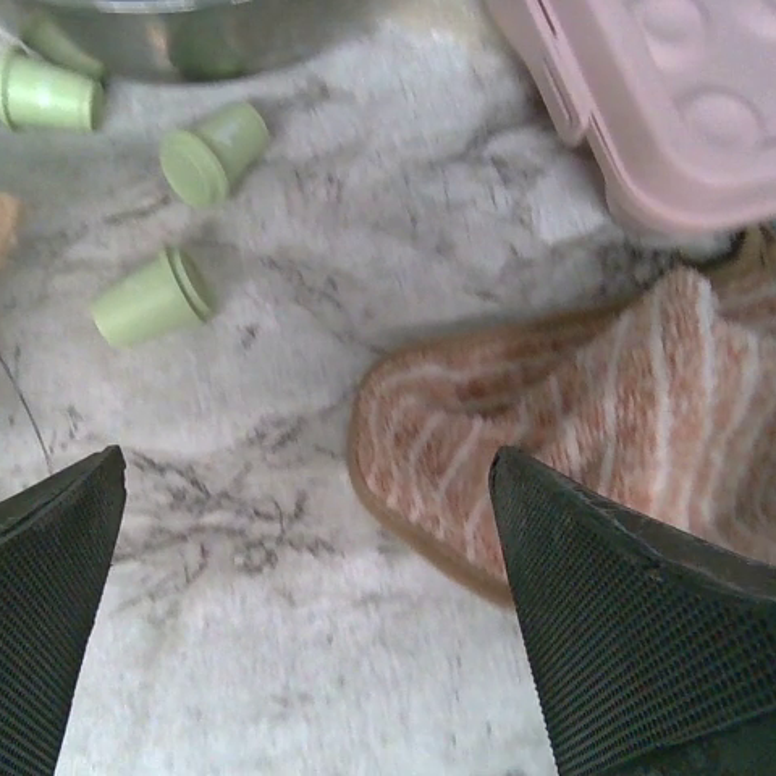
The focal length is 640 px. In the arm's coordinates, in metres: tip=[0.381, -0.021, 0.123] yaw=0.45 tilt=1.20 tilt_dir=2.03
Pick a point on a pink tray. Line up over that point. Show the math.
Pink tray: pixel (695, 97)
Where the gripper would land: (307, 523)
Error right in the picture ~ 0.145 m
Error up in the picture ~ 0.148 m
Picture right, in the arm's axes = (cos(yaw), sin(yaw)) = (cos(0.45), sin(0.45)) = (0.900, 0.435)
Picture up, in the arm's axes = (-sin(yaw), cos(yaw)) = (-0.435, 0.900)
Move = error right * picture right + error up * picture up = 0.145 * (0.900, 0.435) + 0.148 * (-0.435, 0.900) = (0.066, 0.196) m
Goal = tip + move = (0.381, -0.021) + (0.066, 0.196) = (0.447, 0.175) m
Length of the move = sqrt(0.066**2 + 0.196**2) = 0.207 m
Already lined up (within 0.02 m)? 0.207 >= 0.02, so no
